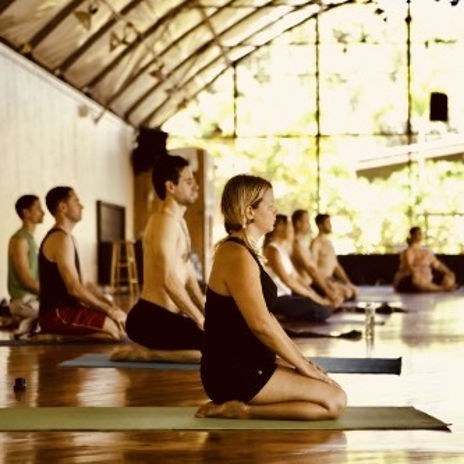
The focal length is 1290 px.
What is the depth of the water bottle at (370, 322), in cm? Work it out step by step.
Edges: (370, 302), (369, 341)
True size ≈ 26.3 cm
Apparent size = √((370 - 369)² + (341 - 302)²) = 39 px
Depth = focal length × true size / apparent size = 1290 × 26.3 / 39 = 869.9 cm
